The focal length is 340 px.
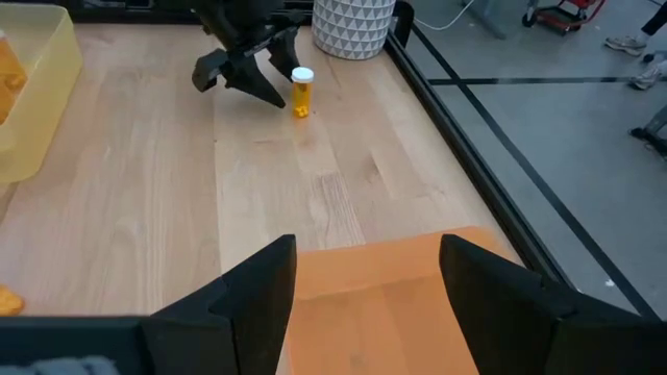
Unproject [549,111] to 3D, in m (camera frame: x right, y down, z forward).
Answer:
(1.334, -0.480, 2.084)

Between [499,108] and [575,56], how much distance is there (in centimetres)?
125.4

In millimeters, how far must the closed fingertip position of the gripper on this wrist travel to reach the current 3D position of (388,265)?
195

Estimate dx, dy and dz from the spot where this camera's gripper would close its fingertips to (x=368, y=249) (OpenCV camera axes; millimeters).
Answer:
(15, 28, 153)

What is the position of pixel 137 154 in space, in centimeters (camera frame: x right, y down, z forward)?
(-22.1, -3.9, 37.5)

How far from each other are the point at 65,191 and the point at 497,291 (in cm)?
40.0

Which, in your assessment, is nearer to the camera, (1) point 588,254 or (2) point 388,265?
(2) point 388,265

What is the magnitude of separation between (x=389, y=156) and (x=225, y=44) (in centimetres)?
24.5

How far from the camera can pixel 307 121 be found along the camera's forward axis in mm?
450

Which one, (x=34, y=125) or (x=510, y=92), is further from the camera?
(x=510, y=92)

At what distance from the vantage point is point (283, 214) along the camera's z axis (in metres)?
0.349

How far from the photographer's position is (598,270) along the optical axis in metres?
1.353

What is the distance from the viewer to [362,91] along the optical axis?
0.511 meters

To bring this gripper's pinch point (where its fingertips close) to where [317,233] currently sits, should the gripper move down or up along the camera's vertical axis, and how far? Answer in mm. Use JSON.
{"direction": "down", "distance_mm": 26}

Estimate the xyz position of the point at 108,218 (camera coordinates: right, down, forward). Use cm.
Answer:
(-21.6, 2.8, 32.0)

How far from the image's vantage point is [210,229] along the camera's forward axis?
32.6cm

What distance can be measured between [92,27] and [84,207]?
0.375m

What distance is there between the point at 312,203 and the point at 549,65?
2.871 m

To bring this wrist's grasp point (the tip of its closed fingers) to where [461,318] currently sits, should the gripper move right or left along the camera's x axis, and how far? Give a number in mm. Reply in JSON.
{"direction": "right", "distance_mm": 24}

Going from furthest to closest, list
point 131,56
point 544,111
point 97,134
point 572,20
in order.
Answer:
point 572,20
point 544,111
point 131,56
point 97,134

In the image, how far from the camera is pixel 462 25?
279.7 cm

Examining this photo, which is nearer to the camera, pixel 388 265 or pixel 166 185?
pixel 388 265

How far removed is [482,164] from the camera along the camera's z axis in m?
0.410

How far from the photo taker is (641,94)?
2.379 meters

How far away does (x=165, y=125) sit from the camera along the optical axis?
16.18 inches

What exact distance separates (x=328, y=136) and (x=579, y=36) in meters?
3.531

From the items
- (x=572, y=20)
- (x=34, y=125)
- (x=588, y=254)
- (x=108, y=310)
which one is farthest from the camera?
(x=572, y=20)
